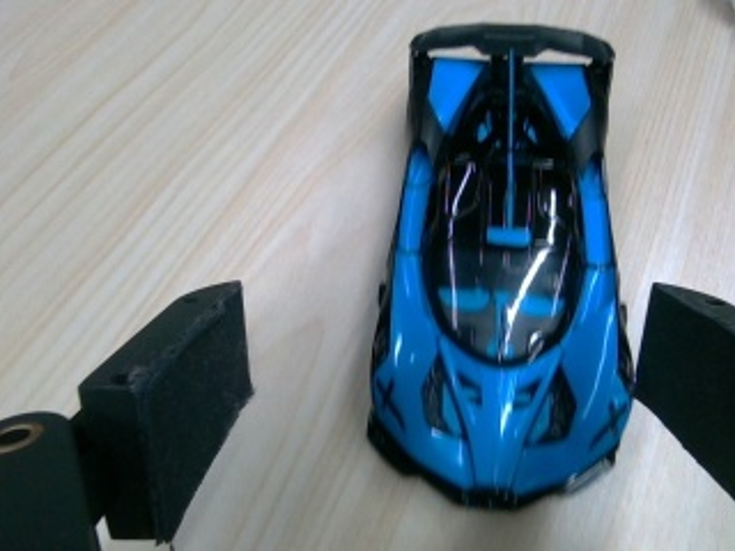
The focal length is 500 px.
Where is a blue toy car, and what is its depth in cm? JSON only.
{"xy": [501, 368], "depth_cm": 12.8}
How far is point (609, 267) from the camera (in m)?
0.139
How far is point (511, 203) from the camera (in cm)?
14.5
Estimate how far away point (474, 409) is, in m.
0.126
